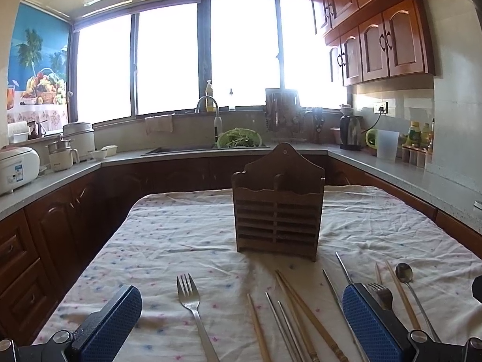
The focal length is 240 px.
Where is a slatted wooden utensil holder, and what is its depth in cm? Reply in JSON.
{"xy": [277, 192], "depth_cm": 37.9}
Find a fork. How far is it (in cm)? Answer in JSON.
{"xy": [187, 290], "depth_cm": 33.3}
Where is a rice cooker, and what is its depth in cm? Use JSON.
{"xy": [79, 133], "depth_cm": 146.8}
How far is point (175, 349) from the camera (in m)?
0.24
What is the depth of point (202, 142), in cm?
188.5
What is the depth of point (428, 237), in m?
0.43
